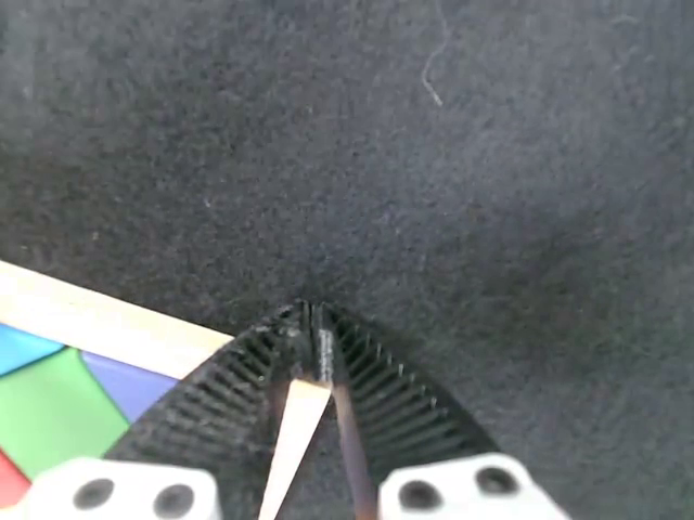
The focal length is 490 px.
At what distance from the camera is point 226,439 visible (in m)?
0.085

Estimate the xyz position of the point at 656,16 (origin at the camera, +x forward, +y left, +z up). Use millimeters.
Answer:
(89, -57, 43)

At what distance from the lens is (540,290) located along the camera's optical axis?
0.371ft

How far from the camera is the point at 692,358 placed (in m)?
0.121

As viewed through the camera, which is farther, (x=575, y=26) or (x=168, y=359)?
(x=168, y=359)

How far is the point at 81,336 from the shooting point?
0.384 feet

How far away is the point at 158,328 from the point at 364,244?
0.173 feet

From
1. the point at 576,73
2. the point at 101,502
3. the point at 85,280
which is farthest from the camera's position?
the point at 85,280

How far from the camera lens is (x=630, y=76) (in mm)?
93

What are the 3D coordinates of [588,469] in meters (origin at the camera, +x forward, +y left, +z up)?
(0.137, -0.068, -0.060)

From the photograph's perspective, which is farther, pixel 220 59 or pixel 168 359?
pixel 168 359

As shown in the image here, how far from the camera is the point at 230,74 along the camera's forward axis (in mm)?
94

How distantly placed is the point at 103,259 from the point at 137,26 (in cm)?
5.0

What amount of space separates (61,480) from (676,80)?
0.416 feet

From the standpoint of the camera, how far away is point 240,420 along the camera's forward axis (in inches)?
3.51

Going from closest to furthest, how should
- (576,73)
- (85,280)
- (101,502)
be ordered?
1. (101,502)
2. (576,73)
3. (85,280)

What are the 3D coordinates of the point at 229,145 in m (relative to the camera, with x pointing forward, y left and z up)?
(0.100, 0.023, 0.022)

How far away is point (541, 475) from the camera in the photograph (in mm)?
138

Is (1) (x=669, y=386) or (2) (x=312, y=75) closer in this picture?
(2) (x=312, y=75)

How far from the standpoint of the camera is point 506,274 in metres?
0.111

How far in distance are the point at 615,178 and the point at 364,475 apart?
0.077 metres

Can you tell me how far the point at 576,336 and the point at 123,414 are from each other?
4.49 inches
